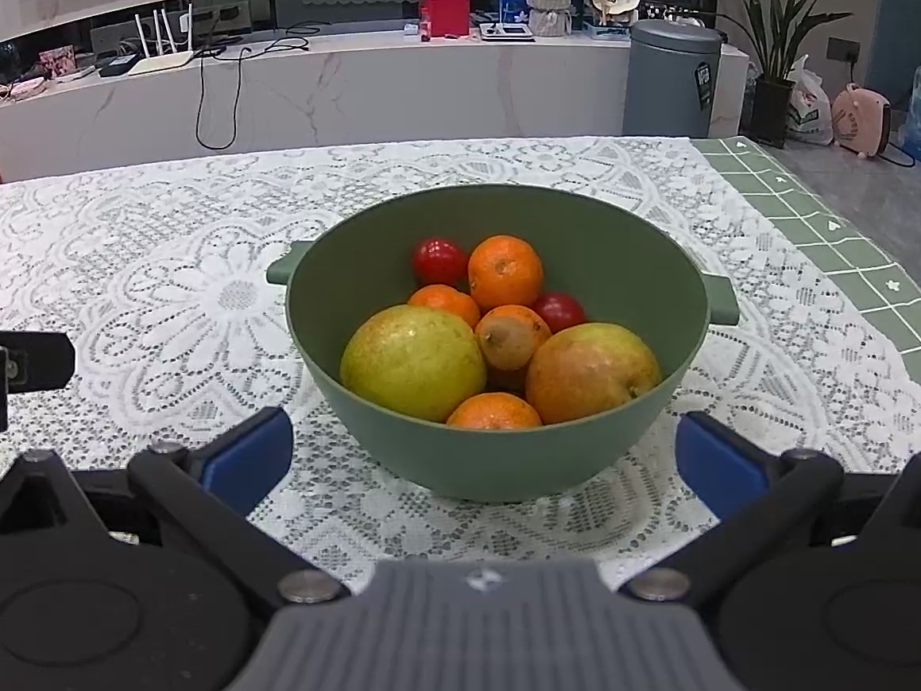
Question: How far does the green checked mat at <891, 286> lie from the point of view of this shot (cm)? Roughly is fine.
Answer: 41 centimeters, roughly.

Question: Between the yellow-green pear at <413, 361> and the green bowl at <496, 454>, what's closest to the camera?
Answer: The green bowl is closer to the camera.

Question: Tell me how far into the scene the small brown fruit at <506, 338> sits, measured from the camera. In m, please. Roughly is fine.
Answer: Close to 0.28 meters.

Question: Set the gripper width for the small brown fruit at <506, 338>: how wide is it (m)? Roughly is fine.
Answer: It measures about 0.03 meters.

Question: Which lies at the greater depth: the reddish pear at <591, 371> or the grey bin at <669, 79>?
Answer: It would be the grey bin.

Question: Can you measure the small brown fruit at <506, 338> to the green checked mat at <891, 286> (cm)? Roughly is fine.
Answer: Around 35 centimeters, point to point.

